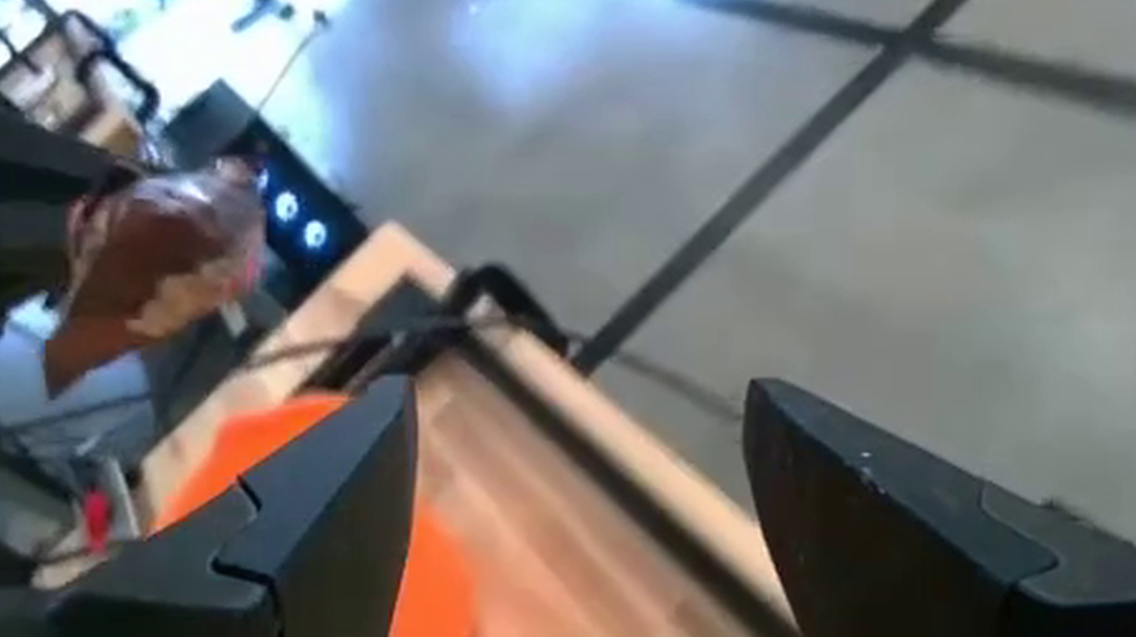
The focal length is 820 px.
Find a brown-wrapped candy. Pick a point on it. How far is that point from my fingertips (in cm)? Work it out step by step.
Where the fingertips would meet: at (603, 422), depth ~ 10.9 cm
Brown-wrapped candy: at (167, 237), depth ~ 15.9 cm
Ahead = object depth - fingertip depth = 15.9 - 10.9 = 5.0 cm
Right of the fingertips ~ -8.0 cm
Down from the fingertips ~ -2.7 cm
Straight-line distance = sqrt(ahead**2 + right**2 + down**2) = sqrt(5.0**2 + (-8.0)**2 + (-2.7)**2) = 9.8 cm
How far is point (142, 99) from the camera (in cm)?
166.9
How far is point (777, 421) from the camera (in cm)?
9.4
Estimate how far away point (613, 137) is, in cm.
211.8
